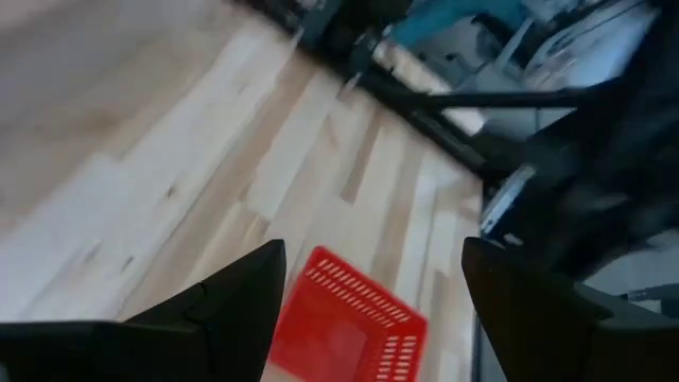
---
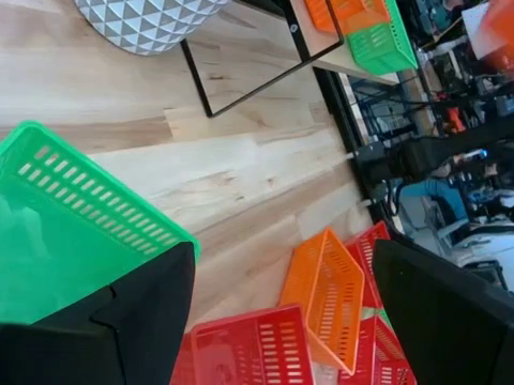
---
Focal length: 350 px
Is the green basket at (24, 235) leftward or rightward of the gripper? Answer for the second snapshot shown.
For the green basket at (24, 235), it's left.
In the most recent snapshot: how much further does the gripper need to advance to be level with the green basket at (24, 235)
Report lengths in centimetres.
Roughly 12.0 centimeters.
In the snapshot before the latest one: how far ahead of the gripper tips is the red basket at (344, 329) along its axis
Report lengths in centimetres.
20.2 centimeters ahead.
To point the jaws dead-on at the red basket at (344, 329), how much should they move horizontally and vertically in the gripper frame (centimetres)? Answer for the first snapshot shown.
Move 0.8 centimeters to the left and 20.8 centimeters down.
